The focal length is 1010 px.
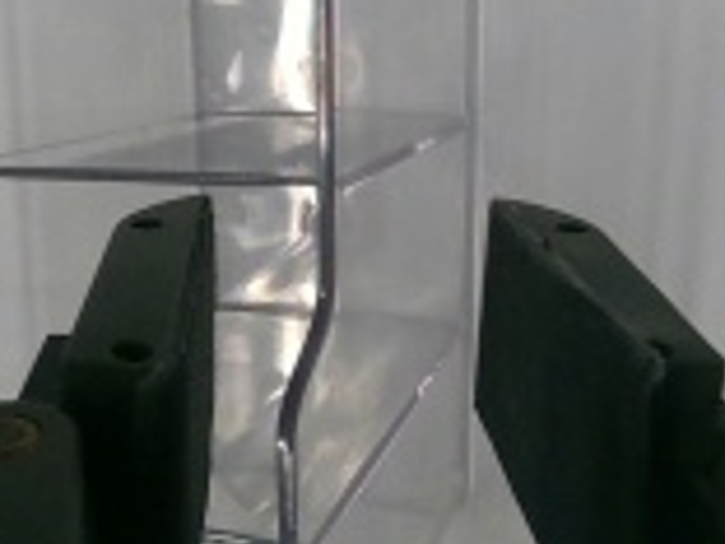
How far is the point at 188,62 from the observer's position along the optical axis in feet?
0.70

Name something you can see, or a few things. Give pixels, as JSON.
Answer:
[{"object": "clear plastic holder", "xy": [230, 155]}]

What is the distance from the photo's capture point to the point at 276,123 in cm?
21.3

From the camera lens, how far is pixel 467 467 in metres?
0.22

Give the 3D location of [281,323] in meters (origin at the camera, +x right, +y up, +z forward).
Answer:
(-0.018, -0.011, 0.220)

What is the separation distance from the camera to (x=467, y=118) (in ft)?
0.65

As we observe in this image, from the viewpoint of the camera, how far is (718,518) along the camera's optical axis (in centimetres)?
7.3

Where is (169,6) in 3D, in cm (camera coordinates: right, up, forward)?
(-4.1, 5.6, 21.1)

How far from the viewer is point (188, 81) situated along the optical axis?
0.22 metres

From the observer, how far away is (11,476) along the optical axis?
0.233 ft

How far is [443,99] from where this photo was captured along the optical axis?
7.03 inches
